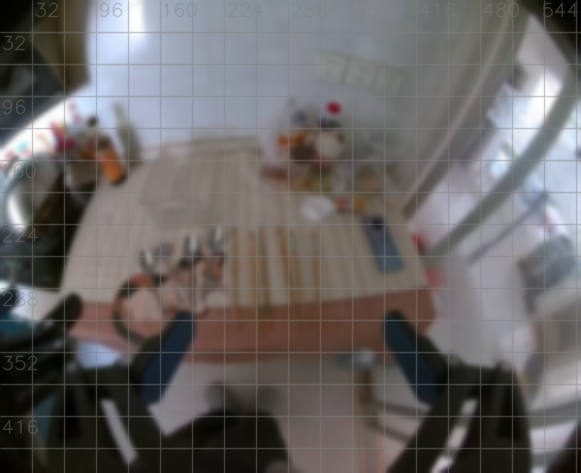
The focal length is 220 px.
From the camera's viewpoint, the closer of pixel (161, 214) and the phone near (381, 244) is pixel (161, 214).
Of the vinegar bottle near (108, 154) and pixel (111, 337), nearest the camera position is pixel (111, 337).
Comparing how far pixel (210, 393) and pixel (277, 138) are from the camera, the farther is pixel (210, 393).
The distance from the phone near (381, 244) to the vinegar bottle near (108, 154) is seventy-nine centimetres.
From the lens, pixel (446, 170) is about fifty centimetres away.
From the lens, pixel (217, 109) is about fifty-one centimetres away.
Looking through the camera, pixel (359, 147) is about fifty-five centimetres away.
